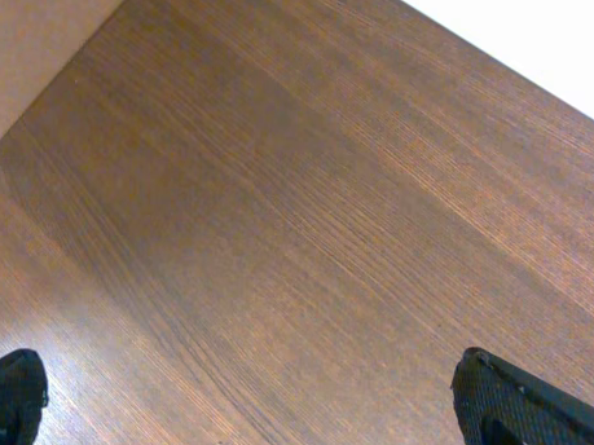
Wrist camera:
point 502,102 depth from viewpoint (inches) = 16.7
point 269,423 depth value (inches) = 14.9
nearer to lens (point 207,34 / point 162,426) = point 162,426
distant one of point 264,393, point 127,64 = point 127,64
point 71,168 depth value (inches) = 17.1
